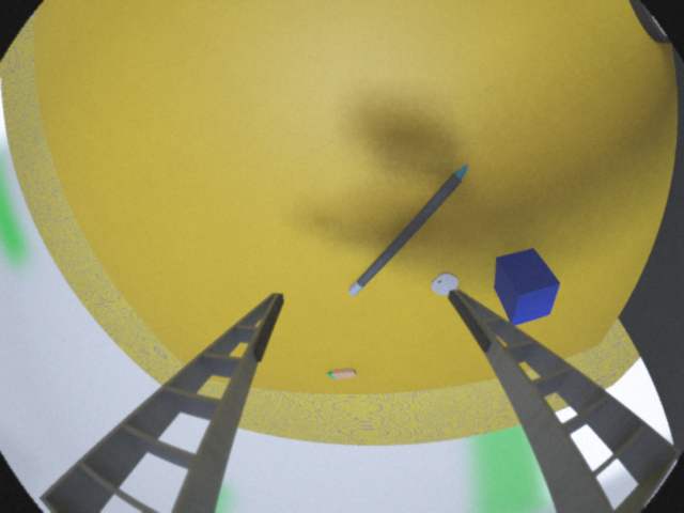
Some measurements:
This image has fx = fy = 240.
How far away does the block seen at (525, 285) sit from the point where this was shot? 6.0in
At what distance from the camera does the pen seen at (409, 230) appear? 7.0in
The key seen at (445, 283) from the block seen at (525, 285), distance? 3.0in
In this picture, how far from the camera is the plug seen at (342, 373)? 12.4in
